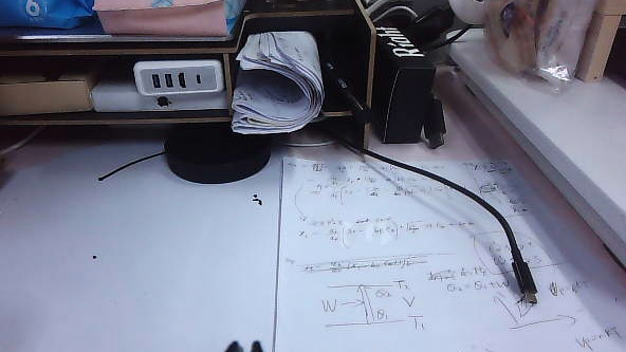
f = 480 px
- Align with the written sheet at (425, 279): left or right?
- right
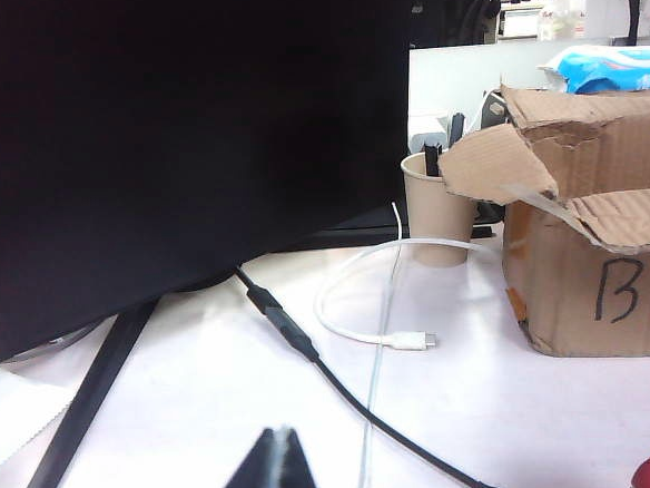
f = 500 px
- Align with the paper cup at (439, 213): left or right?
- right
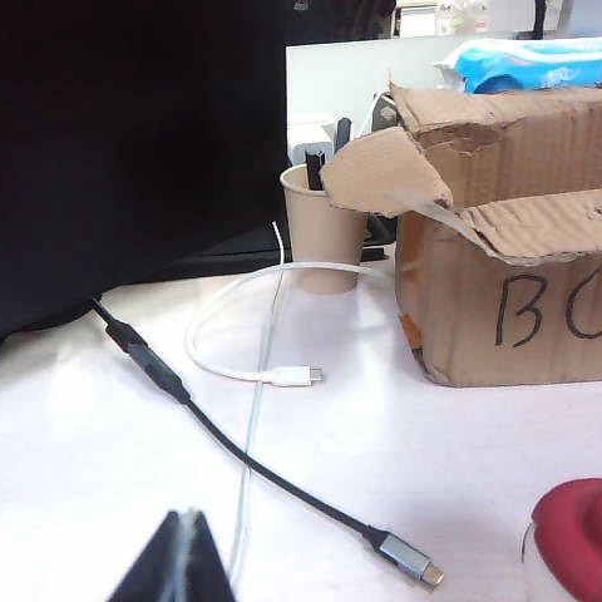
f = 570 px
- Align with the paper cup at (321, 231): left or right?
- right
